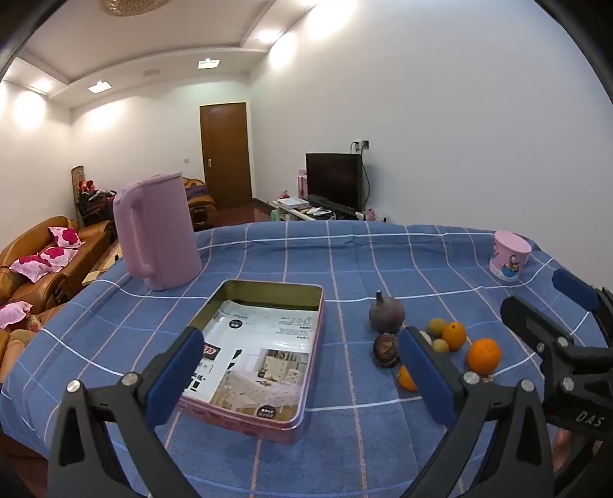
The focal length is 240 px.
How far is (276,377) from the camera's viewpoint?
233 mm

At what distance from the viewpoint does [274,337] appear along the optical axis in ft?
0.96

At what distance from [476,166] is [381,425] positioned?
4.200 ft

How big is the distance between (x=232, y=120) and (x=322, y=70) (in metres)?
2.56

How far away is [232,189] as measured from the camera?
164.39 inches

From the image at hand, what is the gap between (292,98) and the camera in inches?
91.91

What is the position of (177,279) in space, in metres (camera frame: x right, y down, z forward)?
(-0.237, 0.033, 0.411)

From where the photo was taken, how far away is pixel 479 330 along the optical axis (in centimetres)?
25.8

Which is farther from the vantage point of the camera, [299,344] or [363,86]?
[363,86]

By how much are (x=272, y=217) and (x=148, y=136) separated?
284.3cm

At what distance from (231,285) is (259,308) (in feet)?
0.18

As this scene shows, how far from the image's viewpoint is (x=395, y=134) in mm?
1315

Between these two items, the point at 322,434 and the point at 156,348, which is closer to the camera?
the point at 322,434

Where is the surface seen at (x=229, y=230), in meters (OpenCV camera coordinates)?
(-0.164, -0.074, 0.523)

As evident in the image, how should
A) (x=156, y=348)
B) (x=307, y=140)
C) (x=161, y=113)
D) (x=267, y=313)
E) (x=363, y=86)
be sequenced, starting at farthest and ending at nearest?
(x=161, y=113)
(x=307, y=140)
(x=363, y=86)
(x=267, y=313)
(x=156, y=348)

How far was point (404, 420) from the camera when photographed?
0.17 m

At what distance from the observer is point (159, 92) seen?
2.76m

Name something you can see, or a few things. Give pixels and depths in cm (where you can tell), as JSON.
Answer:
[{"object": "open pink tin", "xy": [264, 420], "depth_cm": 14.6}, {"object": "pink cartoon mug", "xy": [510, 261]}, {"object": "tall pink kettle", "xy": [159, 234], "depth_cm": 36.5}]
